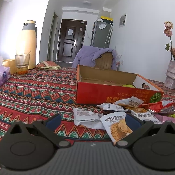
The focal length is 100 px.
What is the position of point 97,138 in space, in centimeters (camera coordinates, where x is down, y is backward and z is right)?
(10.3, -18.4, 1.9)

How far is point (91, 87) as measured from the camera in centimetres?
27.1

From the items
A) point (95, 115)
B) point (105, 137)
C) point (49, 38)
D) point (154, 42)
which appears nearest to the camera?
point (105, 137)

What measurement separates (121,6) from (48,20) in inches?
84.85

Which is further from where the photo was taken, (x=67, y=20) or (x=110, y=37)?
(x=67, y=20)

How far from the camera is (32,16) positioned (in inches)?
75.85

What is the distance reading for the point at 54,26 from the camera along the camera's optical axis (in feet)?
10.958

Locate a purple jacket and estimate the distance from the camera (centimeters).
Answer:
[94, 56], 121.0 centimeters

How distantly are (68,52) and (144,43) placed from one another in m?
3.863

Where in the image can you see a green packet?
(127, 85)

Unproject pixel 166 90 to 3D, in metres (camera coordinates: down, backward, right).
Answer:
(0.016, -0.575, 0.582)

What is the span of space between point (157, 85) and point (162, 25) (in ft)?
2.823

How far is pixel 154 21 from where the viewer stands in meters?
0.943

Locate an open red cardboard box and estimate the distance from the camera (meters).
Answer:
(108, 93), 0.283 meters

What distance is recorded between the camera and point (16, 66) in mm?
409

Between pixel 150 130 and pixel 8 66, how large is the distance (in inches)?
23.51

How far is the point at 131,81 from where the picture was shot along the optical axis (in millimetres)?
525

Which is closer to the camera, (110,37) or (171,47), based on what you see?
(171,47)

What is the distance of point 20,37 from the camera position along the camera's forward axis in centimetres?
45.1

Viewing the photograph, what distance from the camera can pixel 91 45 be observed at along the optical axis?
2.954 meters

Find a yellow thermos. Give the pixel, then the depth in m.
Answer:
(27,43), 0.478 m

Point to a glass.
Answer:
(22, 63)
